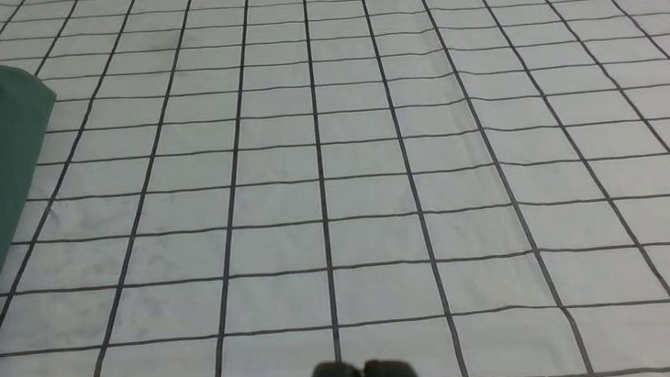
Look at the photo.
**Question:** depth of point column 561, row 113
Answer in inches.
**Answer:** Around 20.2 in

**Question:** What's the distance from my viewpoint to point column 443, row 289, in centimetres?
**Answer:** Around 37.1 cm

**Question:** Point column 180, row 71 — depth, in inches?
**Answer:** Around 23.3 in

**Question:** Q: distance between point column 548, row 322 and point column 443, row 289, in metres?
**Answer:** Around 0.048 m

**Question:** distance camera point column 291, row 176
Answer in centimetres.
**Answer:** Around 46.3 cm

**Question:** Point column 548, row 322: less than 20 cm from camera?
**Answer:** No

